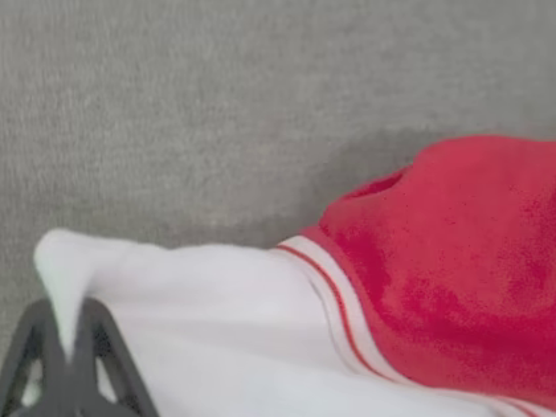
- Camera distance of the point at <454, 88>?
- Looks like 28.7 cm.
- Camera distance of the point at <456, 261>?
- Looks like 23.4 cm.
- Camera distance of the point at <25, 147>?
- Looks like 22.8 cm.
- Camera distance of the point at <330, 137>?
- Looks like 26.5 cm.
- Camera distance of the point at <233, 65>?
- Looks like 26.3 cm.
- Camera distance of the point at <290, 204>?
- Looks like 25.2 cm.
